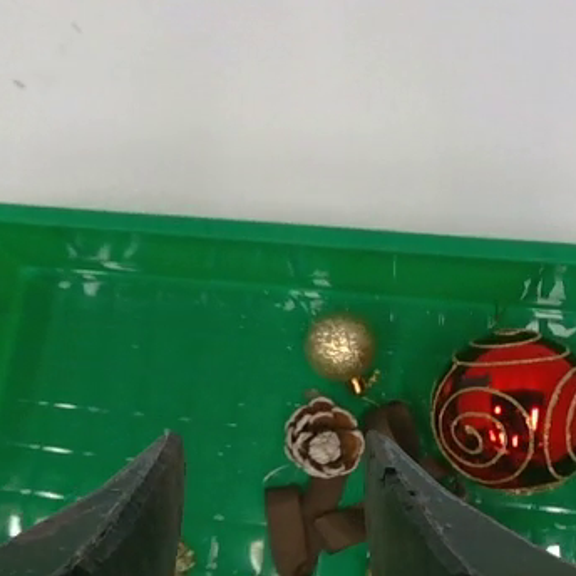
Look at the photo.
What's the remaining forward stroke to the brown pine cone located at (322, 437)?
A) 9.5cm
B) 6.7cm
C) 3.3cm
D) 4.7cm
A)
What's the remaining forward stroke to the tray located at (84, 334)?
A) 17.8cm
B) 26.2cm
A)
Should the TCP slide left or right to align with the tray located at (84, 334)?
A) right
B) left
B)
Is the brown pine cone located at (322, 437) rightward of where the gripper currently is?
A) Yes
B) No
A)
